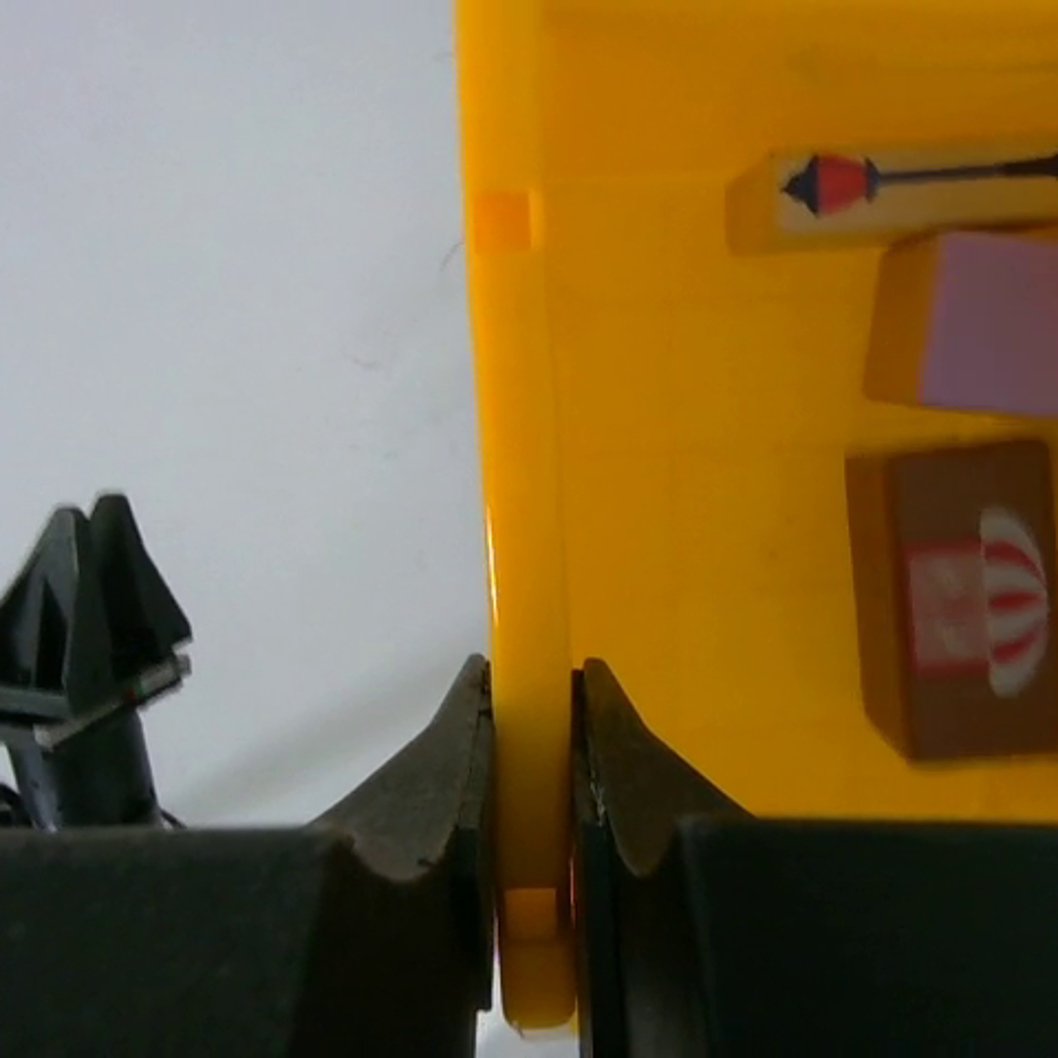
I'm curious how wide the dark brown block near <948, 523> is.
Somewhere near 0.044 meters.
Quick question, how long is the dark brown block near <948, 523>?
My estimate is 0.073 meters.
what depth is the yellow bin near <671, 397> at
I'd say 0.202 meters.
Determine the distance from the dark brown block near <948, 523> to the yellow bin near <671, 397>.
Estimated: 0.069 meters.
